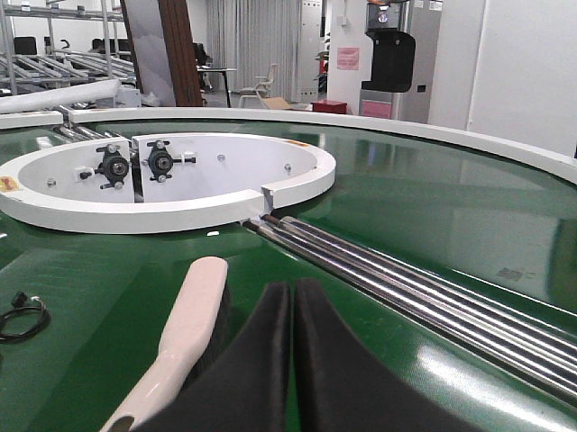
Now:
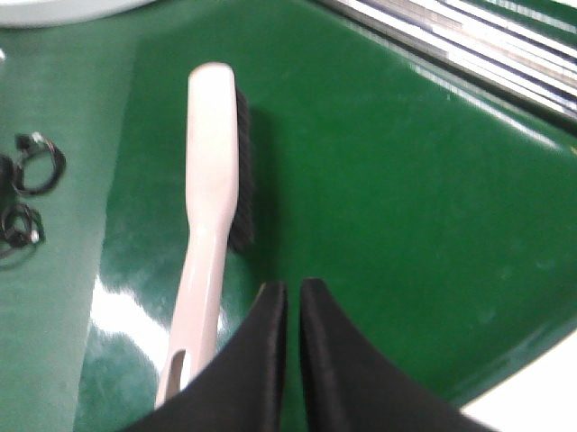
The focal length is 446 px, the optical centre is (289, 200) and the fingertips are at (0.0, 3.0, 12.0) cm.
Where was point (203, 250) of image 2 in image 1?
[166, 364]
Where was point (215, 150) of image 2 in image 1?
[199, 304]
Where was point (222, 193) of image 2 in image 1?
[197, 331]
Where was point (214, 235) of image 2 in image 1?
[180, 355]
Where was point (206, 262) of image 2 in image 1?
[168, 371]
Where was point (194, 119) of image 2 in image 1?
[187, 284]
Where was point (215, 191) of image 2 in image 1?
[191, 329]
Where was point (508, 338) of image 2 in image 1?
out of view
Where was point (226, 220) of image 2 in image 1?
[195, 350]
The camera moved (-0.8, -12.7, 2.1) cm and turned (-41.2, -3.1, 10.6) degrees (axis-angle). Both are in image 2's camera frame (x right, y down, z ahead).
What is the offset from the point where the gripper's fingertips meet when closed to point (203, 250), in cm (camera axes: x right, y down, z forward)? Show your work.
Match in image 1: (166, 364)
Lens distortion: small
With the camera's turn undone = (166, 364) rotated by (41.2, 3.1, -10.6) degrees = (195, 49)
Parallax in y = 49 − 250 = -201 px
Pixels from centre = 49 − 200 = -151 px
Depth = (focal length × move down − pixels from centre × move ahead) ÷ parallax = (446 × (-12.7) − (-151) × 2.1) ÷ (-201) = (-5664.2 − (-317.1)) ÷ (-201) = -5347.1 ÷ (-201) = 26.6 cm
Right of the camera = (x − centre x) × depth ÷ focal length = (203 − 289) × 26.6 ÷ 446 = -5.1 cm
Down from the camera = (y − centre y) × depth ÷ focal length = (250 − 200) × 26.6 ÷ 446 = 3.0 cm
From the fingertips = (right, down, depth) − fingertips = (-5.1, 3.0, 26.6) − (0.0, 3.0, 12.0) = (-5.1, 0.0, 14.6) cm
Would closing now pinch that exact spot? no
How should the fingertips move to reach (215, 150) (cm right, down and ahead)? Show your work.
Match in image 1: (199, 304)
Lens distortion: small
With the camera's turn undone = (199, 304) rotated by (41.2, 3.1, -10.6) degrees = (208, -20)
Parallax in y = -20 − 150 = -170 px
Pixels from centre = -20 − 200 = -220 px
Depth = (focal length × move down − pixels from centre × move ahead) ÷ parallax = (446 × (-12.7) − (-220) × 2.1) ÷ (-170) = (-5664.2 − (-462)) ÷ (-170) = -5202.2 ÷ (-170) = 30.6 cm
Right of the camera = (x − centre x) × depth ÷ focal length = (215 − 289) × 30.6 ÷ 446 = -5.1 cm
Down from the camera = (y − centre y) × depth ÷ focal length = (150 − 200) × 30.6 ÷ 446 = -3.4 cm
From the fingertips = (right, down, depth) − fingertips = (-5.1, -3.4, 30.6) − (0.0, 3.0, 12.0) = (-5.1, -6.4, 18.6) cm
Would closing now pinch that exact spot? no
